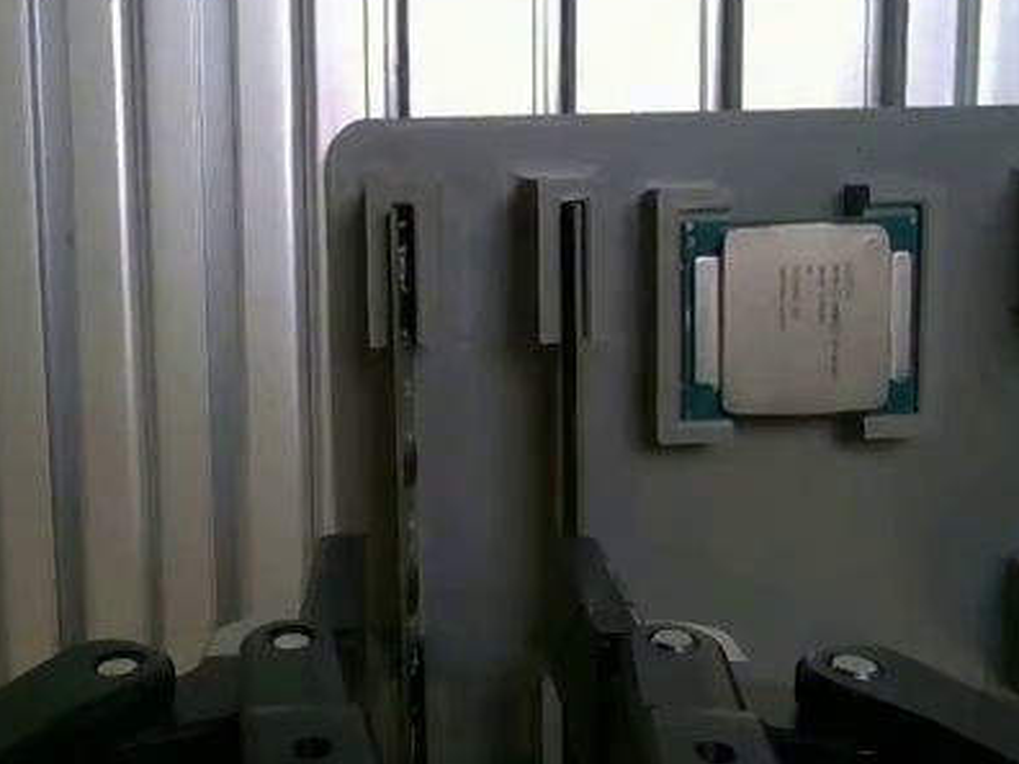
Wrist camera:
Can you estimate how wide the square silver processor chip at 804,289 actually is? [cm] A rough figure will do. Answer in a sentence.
Measured across, the square silver processor chip at 804,289 comes to 4 centimeters.
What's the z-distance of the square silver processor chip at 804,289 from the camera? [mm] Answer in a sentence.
The square silver processor chip at 804,289 appears at a camera distance of 223 millimeters.
